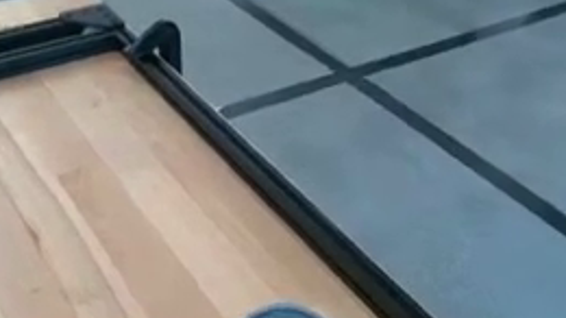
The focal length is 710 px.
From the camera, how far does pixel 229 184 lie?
0.638 metres

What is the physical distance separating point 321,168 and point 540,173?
67.1 cm

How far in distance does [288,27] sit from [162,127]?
2270 millimetres

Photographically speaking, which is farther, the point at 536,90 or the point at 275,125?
the point at 536,90

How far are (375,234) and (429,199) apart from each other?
0.796 feet

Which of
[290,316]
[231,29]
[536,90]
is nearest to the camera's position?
[290,316]

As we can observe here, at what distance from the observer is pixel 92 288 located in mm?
519

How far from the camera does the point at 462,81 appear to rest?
2.656 m

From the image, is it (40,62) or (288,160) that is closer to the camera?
(40,62)

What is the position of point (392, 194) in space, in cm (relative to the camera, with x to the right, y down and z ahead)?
(31.1, 10.8, 207.7)

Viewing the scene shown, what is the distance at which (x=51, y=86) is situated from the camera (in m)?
0.751

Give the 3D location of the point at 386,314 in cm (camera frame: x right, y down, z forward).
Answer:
(7.5, 11.5, 51.9)

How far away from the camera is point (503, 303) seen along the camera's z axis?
5.783 ft

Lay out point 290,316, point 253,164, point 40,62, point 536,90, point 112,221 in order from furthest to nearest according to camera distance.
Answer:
1. point 536,90
2. point 40,62
3. point 253,164
4. point 112,221
5. point 290,316

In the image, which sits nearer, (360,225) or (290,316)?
(290,316)

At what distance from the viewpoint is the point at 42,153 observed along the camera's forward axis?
2.142ft

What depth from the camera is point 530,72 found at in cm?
275.4

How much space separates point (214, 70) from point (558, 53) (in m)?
1.344

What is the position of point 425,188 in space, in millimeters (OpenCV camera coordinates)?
(411, 91, 2120)

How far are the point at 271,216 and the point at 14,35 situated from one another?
409 millimetres

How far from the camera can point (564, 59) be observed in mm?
2854

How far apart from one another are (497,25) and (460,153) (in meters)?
0.983

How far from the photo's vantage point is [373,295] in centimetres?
52.9
